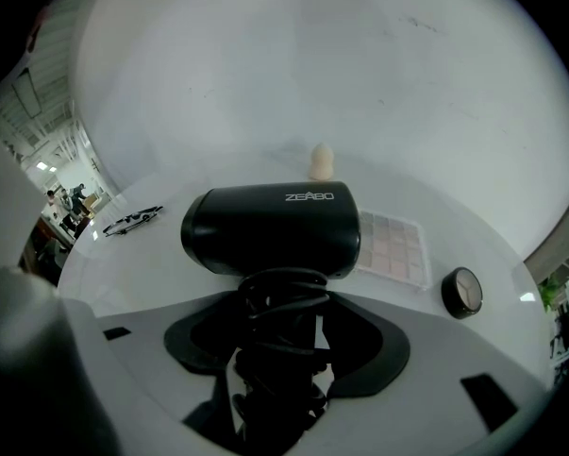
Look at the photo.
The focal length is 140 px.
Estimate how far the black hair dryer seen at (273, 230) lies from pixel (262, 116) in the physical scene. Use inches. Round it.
~14 inches
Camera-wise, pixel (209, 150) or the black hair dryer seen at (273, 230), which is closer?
The black hair dryer seen at (273, 230)
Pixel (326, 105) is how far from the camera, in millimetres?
~245 millimetres
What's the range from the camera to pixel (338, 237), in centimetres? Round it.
~9 centimetres
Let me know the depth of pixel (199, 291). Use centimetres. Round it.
~14 centimetres
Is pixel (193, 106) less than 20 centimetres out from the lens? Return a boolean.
False
